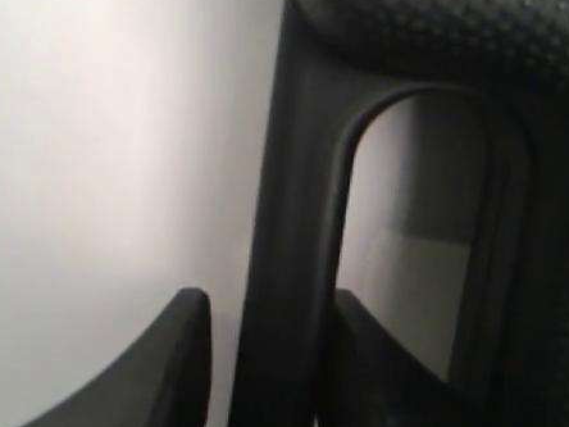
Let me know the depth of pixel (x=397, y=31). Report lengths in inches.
approximately 3 inches

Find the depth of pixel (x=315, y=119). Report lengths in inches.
approximately 4 inches

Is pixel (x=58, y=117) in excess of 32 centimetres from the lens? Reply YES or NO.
NO

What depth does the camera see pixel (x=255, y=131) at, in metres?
approximately 0.13 metres

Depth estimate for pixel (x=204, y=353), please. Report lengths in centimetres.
approximately 11 centimetres

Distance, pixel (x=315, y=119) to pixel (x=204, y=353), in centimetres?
approximately 4 centimetres

